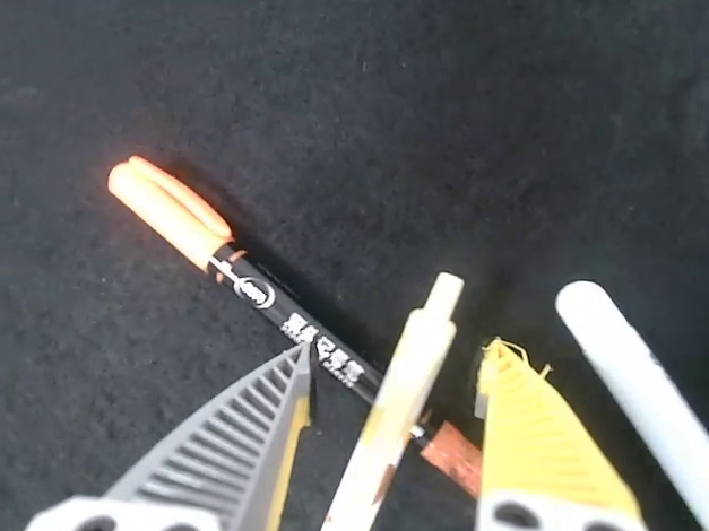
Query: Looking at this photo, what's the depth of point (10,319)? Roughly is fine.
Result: Roughly 0.16 metres from the viewpoint.
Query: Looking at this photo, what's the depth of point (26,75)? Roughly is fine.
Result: Roughly 0.17 metres from the viewpoint.
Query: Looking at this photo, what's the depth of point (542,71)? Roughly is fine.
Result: Roughly 0.14 metres from the viewpoint.
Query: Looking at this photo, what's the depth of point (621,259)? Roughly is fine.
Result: Roughly 0.13 metres from the viewpoint.
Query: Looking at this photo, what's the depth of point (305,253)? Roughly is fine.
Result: Roughly 0.15 metres from the viewpoint.
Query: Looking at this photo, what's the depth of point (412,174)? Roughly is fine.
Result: Roughly 0.14 metres from the viewpoint.
